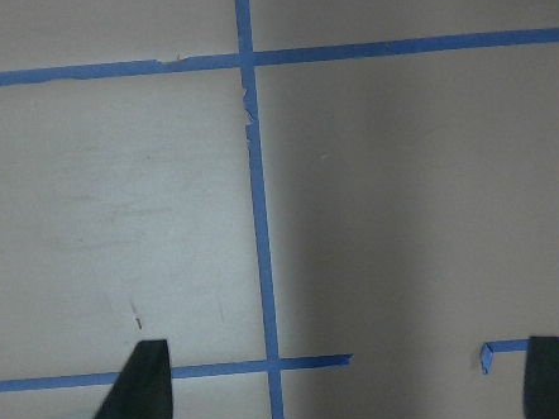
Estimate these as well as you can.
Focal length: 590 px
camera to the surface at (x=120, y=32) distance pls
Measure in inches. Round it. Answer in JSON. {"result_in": 16}
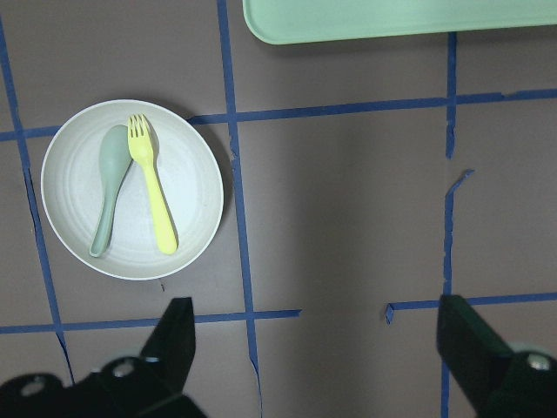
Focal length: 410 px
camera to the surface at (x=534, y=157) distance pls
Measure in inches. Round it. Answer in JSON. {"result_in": 18}
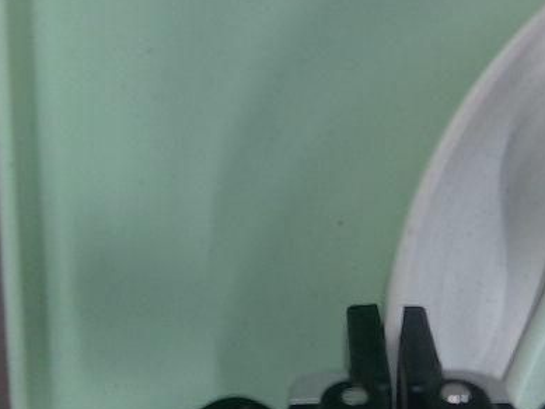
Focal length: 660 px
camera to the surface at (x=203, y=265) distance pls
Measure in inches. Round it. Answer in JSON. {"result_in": 6}
